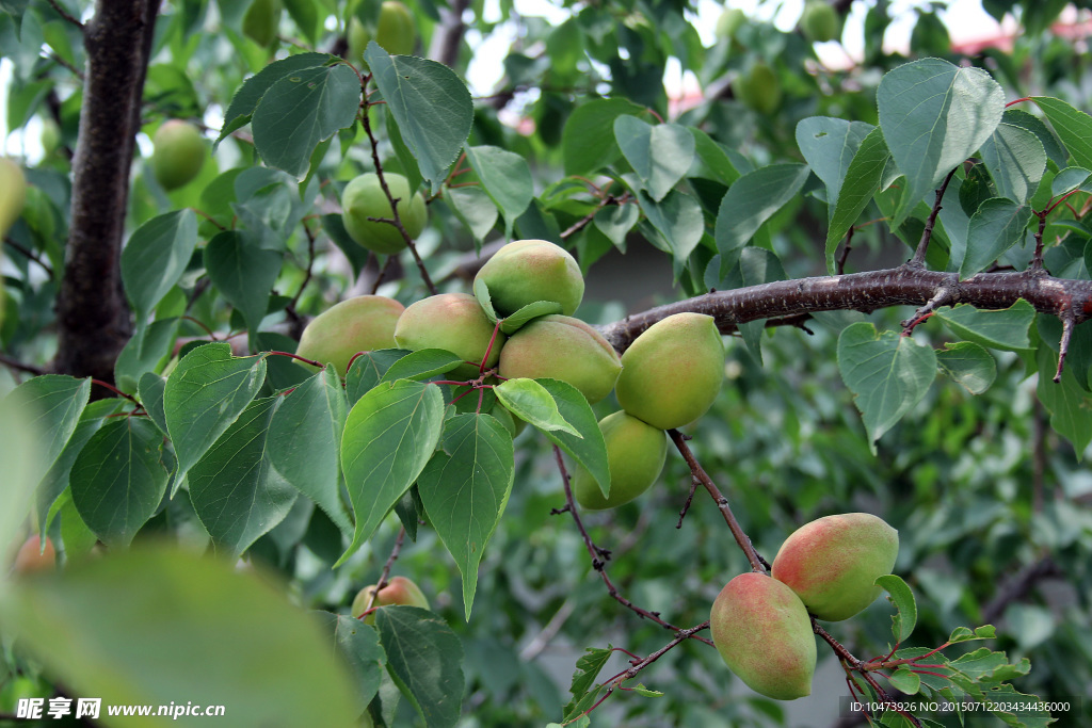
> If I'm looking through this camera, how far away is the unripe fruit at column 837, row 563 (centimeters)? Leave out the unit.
38.6
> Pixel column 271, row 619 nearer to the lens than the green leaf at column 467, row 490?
Yes.
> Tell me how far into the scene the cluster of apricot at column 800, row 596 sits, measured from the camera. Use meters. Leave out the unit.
0.391
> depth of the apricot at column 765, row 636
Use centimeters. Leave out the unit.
36.8
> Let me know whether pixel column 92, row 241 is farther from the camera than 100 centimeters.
No.
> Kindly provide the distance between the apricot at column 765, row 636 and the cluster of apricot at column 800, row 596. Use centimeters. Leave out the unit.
3.1
